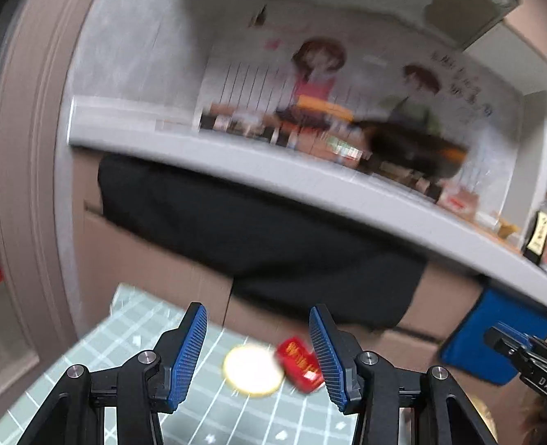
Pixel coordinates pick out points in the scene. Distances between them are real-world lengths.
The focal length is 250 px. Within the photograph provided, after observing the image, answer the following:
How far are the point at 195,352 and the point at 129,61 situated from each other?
772mm

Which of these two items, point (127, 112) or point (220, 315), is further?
point (127, 112)

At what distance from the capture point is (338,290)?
1.253 ft

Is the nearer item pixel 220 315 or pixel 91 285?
pixel 220 315

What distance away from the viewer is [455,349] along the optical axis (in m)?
0.360

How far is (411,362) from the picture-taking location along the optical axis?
0.402m

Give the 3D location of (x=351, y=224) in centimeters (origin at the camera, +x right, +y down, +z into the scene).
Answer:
(11.9, 0.2, 37.3)

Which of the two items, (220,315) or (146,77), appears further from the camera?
(146,77)

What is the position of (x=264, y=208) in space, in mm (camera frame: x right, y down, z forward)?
(-13, -22, 390)

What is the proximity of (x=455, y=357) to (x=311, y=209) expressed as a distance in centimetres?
43.6

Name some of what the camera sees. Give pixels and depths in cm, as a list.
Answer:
- pale round disc [253,370]: 37.2 cm
- grey-green checked mat [214,436]: 24.7 cm
- small red packet [300,364]: 37.2 cm

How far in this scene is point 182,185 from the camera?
1.354 ft

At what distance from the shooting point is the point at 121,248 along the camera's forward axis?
0.497m

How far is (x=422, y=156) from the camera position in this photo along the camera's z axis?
49.5 centimetres

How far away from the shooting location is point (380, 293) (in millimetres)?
364

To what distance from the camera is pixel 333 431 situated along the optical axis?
295 mm

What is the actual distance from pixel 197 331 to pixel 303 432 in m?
0.343

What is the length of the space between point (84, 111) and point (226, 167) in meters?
0.441
